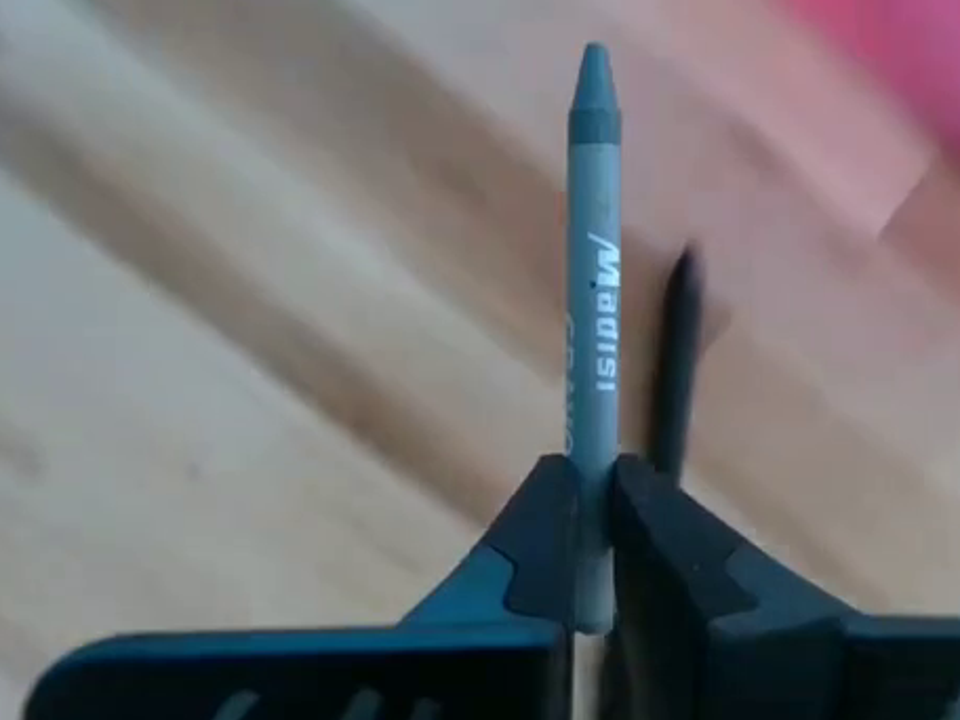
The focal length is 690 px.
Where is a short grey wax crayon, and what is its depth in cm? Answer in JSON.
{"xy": [592, 118], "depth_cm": 9.6}
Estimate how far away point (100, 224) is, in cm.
17.1
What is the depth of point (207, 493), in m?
0.17
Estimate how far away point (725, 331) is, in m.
0.19
